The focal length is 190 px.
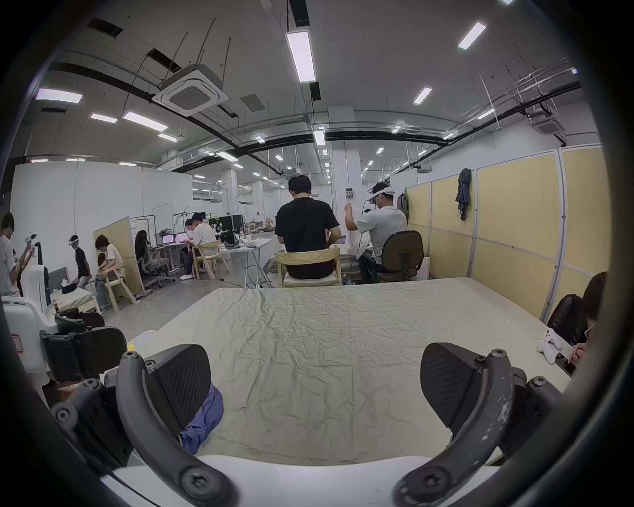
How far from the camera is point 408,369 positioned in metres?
0.494

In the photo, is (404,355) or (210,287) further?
(210,287)

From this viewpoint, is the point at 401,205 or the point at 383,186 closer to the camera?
the point at 383,186

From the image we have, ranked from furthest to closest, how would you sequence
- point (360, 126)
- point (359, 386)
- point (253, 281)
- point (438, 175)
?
point (438, 175), point (360, 126), point (253, 281), point (359, 386)

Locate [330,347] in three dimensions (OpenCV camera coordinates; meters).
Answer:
(0.049, 0.362, 0.665)

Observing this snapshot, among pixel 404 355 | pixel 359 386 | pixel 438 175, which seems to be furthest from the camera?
pixel 438 175

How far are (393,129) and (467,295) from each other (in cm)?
669.4

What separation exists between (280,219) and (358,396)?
4.499ft

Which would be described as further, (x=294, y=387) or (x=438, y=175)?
(x=438, y=175)

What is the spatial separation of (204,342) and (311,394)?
1.800 ft

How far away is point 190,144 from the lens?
5827 mm

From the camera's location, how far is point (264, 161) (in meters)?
7.611

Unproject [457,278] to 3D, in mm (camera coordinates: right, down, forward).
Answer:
(1045, 184, 1134)

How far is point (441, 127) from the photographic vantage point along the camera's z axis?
5417 millimetres

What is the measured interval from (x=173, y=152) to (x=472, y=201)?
974.2 centimetres

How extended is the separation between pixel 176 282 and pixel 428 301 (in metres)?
4.058

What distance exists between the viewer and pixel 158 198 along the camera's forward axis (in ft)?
13.035

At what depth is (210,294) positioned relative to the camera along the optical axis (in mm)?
1212

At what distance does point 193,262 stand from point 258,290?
9.090ft

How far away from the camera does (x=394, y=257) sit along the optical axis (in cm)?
152.7

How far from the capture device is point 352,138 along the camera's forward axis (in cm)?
548.0

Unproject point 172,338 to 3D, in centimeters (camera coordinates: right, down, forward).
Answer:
(-71.4, 41.7, 67.8)

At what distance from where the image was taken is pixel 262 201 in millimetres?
7729
